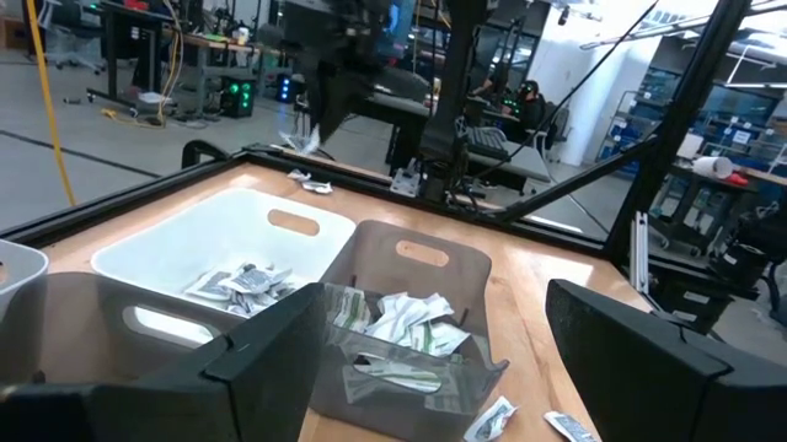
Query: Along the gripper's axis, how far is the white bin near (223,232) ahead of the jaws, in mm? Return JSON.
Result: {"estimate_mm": 280}
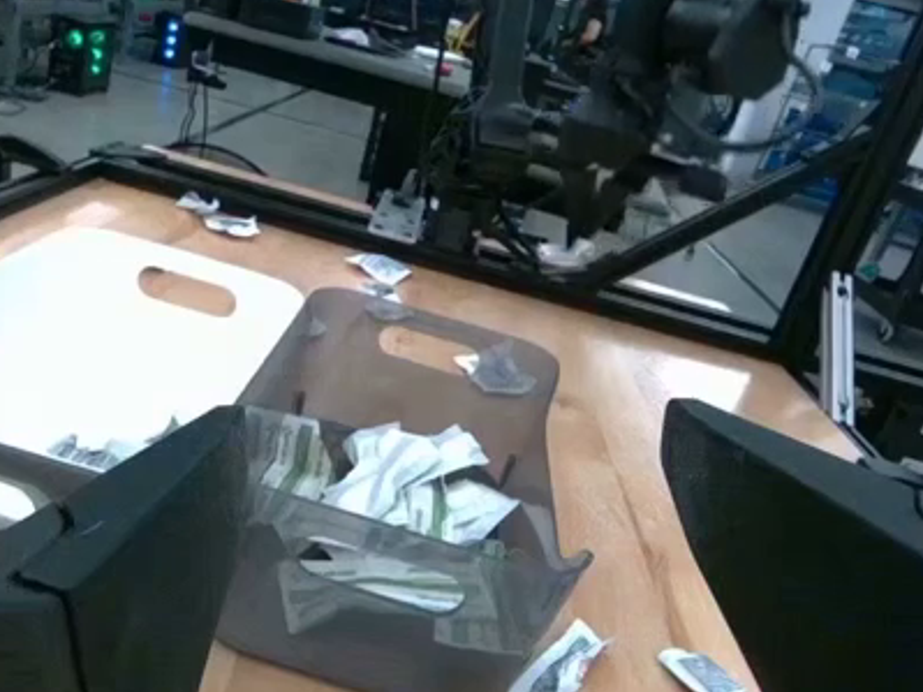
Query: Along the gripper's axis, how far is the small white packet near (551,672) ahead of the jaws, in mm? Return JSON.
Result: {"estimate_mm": 137}
